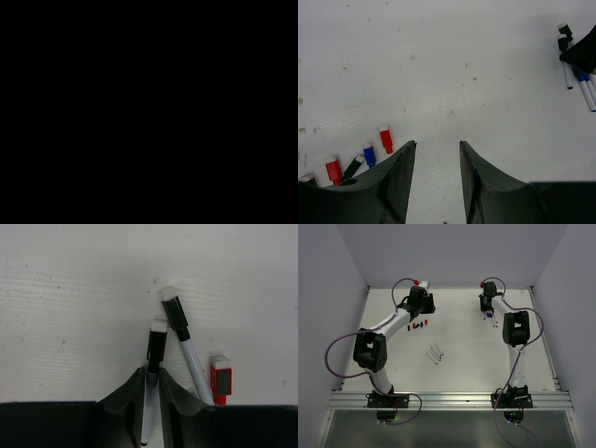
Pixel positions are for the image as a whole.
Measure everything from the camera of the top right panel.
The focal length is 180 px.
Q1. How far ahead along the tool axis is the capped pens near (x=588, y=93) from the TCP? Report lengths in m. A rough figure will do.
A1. 0.20 metres

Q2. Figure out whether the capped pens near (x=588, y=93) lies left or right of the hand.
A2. Right

